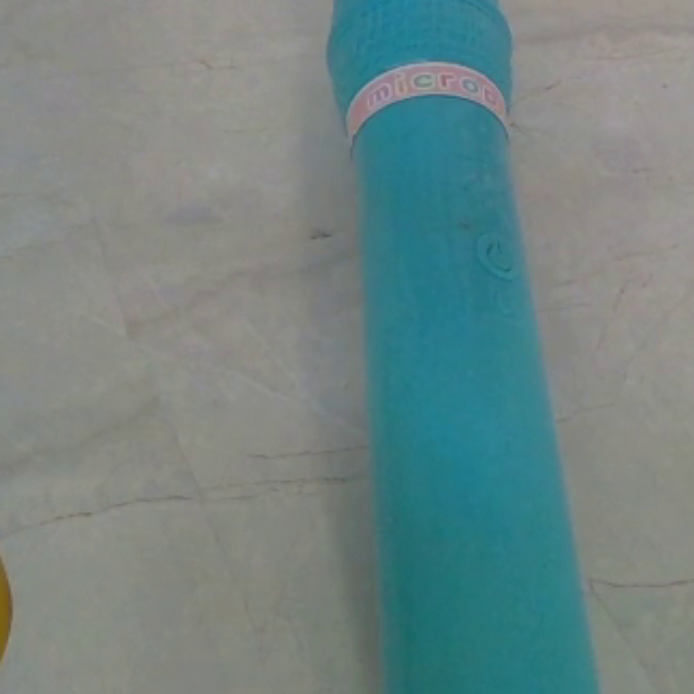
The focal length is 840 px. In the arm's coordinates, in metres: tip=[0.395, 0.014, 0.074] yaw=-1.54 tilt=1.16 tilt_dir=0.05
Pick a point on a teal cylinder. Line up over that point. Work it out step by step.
Teal cylinder: at (451, 383)
Where the gripper would land: (434, 655)
Gap right in the image ≈ 0.003 m
Gap up in the image ≈ 0.041 m
Image right, in the arm's axes = (cos(yaw), sin(yaw)) = (cos(-1.54), sin(-1.54)) = (0.031, -1.000)
Image up, in the arm's axes = (-sin(yaw), cos(yaw)) = (1.000, 0.031)
Move = gap right · image right + gap up · image up = 0.003 · (0.031, -1.000) + 0.041 · (1.000, 0.031) = (0.041, -0.002) m
Goal = tip + move = (0.395, 0.014) + (0.041, -0.002) = (0.436, 0.012) m
Distance to move = √(0.041² + (-0.002)²) = 0.041 m
Already lined up (within 0.02 m)? 0.041 ≥ 0.02, so no
